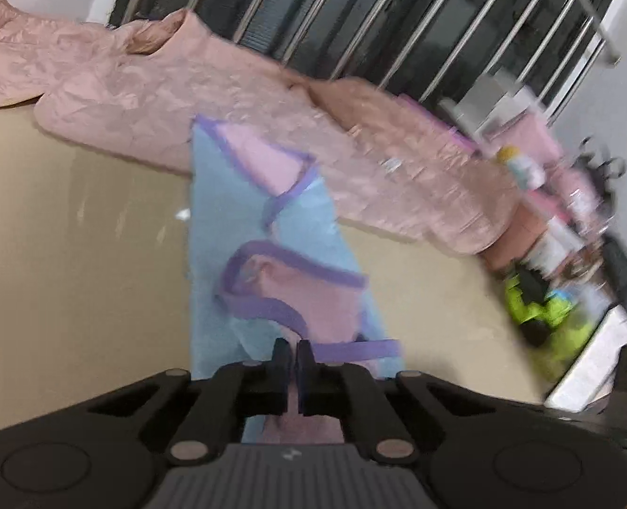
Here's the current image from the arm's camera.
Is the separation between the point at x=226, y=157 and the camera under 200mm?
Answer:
no
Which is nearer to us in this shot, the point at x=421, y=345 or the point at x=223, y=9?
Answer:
the point at x=421, y=345
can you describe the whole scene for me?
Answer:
a black gripper is at the bottom, in front of a light blue cloth with pink parts and purple trim on a beige surface. a shiny pink quilted fabric is spread along the back, in front of metal bars and dark glass. there's a blurry pile of mixed items on the right.
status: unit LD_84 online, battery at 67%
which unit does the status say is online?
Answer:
LD_84
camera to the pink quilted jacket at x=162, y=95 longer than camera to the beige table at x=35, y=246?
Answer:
yes
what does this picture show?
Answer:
it shows a gripper at a piece of blue, pink and purple cloth on a beige surface, with quilted pink fabric and some clutter behind it.
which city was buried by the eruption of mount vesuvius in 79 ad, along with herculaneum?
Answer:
pompeii
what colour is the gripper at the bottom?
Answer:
the gripper is black.
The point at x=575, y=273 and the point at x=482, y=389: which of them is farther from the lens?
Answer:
the point at x=575, y=273
